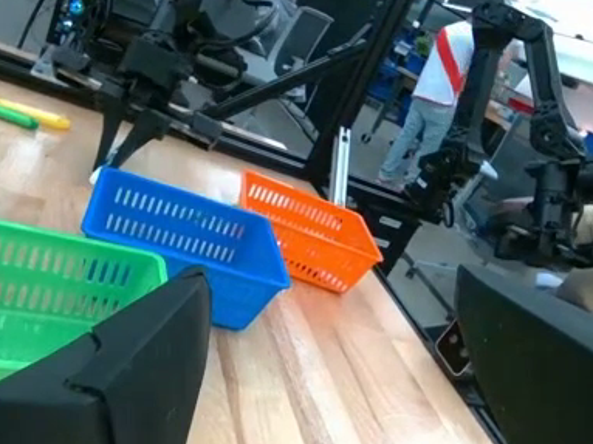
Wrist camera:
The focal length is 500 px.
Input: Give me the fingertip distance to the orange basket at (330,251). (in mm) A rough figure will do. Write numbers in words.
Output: Three hundred eighty-two millimetres.
